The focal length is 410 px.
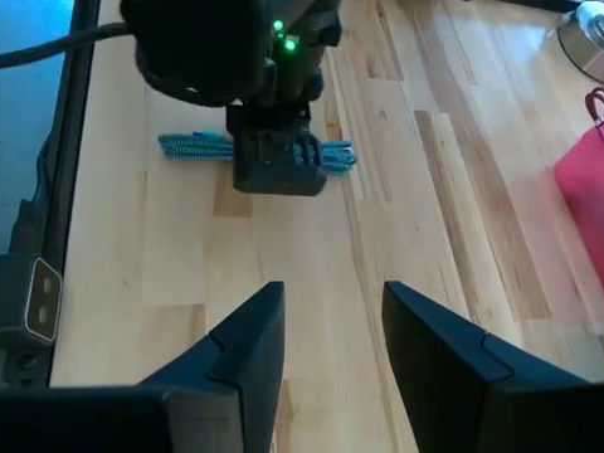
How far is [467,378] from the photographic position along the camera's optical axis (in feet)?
0.206

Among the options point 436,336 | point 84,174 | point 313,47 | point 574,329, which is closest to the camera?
point 436,336

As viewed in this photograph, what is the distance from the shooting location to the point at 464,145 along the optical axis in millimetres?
435

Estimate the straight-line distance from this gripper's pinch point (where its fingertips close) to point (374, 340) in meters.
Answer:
0.225

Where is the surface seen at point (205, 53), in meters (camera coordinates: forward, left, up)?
(0.172, 0.041, 0.073)

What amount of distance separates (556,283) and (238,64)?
36.8 centimetres

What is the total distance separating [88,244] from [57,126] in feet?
0.352

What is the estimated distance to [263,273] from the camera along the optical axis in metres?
0.317

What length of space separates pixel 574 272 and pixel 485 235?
101 mm

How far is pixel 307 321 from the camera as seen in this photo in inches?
12.21

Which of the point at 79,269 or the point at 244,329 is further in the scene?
the point at 79,269

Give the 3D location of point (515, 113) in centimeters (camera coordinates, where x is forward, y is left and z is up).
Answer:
(48.1, -25.3, 13.4)

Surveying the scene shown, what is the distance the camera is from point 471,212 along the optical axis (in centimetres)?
39.8

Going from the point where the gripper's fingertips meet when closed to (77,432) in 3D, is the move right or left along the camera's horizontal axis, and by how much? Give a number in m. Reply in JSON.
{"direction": "left", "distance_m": 0.030}

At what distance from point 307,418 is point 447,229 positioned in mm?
210

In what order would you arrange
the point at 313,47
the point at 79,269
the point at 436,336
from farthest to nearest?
the point at 79,269 > the point at 313,47 > the point at 436,336

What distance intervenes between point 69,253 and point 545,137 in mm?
505

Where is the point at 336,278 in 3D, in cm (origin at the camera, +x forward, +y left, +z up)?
(33.1, -2.8, -4.2)

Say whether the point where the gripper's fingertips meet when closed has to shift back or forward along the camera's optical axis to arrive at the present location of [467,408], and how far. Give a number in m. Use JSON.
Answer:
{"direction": "back", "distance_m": 0.046}

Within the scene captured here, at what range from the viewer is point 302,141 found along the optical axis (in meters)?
0.289

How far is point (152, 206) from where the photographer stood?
0.317 meters

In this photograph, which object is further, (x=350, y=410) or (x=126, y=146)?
(x=126, y=146)

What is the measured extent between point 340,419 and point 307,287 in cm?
9.7

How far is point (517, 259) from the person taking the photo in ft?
1.274

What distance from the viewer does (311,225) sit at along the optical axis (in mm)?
346

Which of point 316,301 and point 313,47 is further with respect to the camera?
point 316,301

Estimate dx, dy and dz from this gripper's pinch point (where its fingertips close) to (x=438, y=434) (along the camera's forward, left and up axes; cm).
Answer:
(-3.5, -1.4, -1.9)
